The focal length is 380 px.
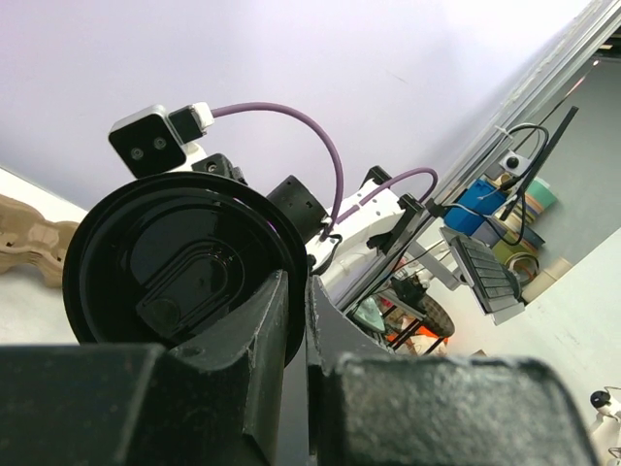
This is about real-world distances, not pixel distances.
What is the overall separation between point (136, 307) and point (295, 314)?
0.065 metres

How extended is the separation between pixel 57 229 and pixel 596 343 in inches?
90.99

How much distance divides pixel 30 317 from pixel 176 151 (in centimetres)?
37.9

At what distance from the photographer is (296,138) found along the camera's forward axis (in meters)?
0.765

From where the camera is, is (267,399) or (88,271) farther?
(88,271)

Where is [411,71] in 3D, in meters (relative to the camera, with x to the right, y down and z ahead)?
(0.197, -0.316, 0.722)

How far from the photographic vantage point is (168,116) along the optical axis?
280mm

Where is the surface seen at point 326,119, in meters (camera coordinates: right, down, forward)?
(0.035, -0.231, 0.750)

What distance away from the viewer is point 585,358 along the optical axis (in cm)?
189.5

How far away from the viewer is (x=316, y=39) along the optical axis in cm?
68.0

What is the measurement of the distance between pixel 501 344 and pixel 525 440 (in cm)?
259.6

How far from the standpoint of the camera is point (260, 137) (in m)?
0.757

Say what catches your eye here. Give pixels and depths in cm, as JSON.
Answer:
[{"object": "lid", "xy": [165, 263], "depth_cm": 15.3}]

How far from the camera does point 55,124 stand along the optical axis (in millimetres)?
707

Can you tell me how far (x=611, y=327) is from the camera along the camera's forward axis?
1862 mm

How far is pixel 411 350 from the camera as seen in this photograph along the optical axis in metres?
2.210

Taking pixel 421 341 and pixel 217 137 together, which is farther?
pixel 421 341

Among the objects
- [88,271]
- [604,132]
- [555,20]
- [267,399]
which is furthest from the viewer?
[604,132]
